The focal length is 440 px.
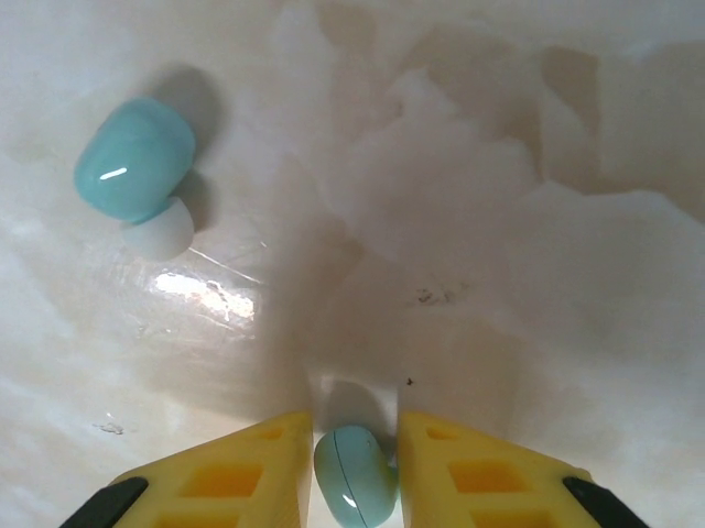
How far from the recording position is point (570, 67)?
0.223 ft

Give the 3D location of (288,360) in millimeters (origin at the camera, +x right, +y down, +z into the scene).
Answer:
(-14, 19, 92)

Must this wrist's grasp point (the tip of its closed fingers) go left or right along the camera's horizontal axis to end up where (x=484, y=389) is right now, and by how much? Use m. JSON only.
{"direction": "right", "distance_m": 0.027}

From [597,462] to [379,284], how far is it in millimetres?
63

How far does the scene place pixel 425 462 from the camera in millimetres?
68

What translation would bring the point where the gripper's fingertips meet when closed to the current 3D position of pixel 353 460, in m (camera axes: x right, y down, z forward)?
(-0.001, 0.003, -0.007)

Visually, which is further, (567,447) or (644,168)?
(567,447)

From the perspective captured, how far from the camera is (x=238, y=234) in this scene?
0.083 meters

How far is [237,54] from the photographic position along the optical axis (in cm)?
7.2

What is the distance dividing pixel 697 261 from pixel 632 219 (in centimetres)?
1.5

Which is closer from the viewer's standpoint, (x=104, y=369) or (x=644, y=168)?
(x=644, y=168)

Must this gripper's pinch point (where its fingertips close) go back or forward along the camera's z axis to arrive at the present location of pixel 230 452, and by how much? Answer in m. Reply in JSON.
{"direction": "back", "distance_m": 0.021}

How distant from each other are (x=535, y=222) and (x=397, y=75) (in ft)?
0.116

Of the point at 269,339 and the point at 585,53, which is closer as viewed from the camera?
the point at 585,53

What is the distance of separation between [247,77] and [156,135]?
0.060 ft

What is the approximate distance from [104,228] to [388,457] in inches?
3.06

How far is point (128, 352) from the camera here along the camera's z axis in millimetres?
96

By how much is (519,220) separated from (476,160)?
1.3cm

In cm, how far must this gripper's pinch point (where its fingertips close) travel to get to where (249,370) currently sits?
2.7

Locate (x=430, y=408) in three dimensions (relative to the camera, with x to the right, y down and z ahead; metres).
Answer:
(0.017, 0.030, 0.093)

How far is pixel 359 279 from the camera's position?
84 millimetres

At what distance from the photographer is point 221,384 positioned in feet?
0.315

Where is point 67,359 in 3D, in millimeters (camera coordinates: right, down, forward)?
(-65, 21, 98)

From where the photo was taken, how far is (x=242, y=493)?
0.229ft

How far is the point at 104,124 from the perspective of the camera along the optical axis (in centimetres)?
7.1
